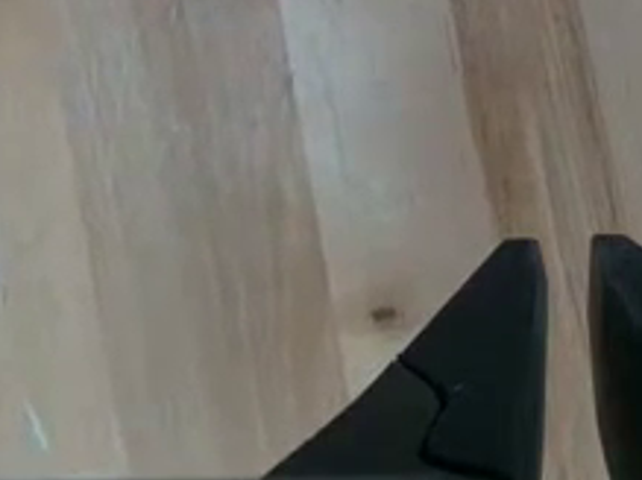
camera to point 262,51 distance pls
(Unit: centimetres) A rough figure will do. about 18 cm
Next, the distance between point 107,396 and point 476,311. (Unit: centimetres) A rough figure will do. about 12 cm
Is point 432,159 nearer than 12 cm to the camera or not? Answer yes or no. no
